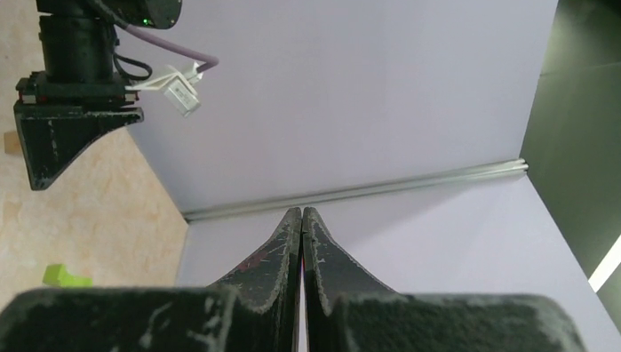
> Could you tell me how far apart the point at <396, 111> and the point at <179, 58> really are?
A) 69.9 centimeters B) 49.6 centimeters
B)
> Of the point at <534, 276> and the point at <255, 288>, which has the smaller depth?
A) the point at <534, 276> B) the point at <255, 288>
B)
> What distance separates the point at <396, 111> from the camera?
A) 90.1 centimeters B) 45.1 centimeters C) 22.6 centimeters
A)
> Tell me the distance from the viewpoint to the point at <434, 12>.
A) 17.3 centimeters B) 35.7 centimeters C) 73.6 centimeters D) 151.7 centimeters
C)
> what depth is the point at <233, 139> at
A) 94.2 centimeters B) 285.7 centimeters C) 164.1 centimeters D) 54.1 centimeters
A)
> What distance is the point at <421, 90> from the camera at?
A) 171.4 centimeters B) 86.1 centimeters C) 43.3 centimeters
B)
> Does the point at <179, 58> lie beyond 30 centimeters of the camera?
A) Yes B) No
A)
